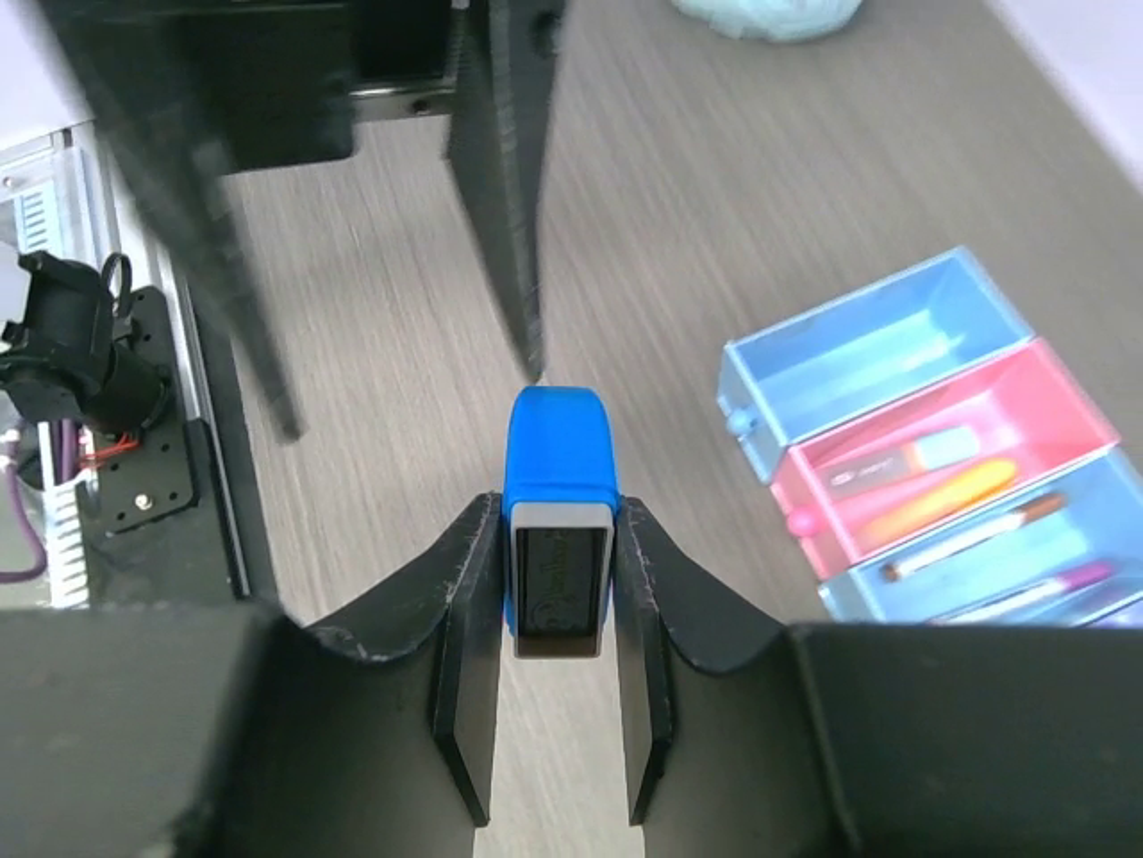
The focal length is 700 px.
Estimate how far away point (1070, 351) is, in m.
0.487
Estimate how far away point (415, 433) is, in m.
0.513
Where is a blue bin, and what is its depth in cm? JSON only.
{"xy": [879, 344], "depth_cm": 49.8}
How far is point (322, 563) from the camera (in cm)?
48.6
